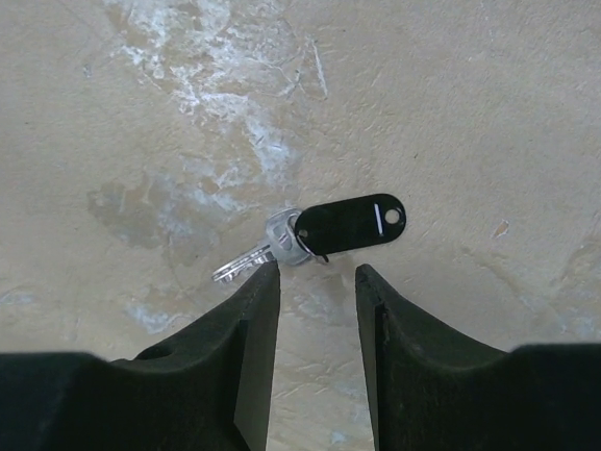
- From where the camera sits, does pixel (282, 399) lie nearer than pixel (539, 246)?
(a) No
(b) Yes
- (a)
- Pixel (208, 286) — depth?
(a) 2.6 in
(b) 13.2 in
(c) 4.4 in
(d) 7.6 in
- (d)
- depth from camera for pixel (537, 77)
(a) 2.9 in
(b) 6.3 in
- (b)
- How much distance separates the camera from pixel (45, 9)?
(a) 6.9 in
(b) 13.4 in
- (a)
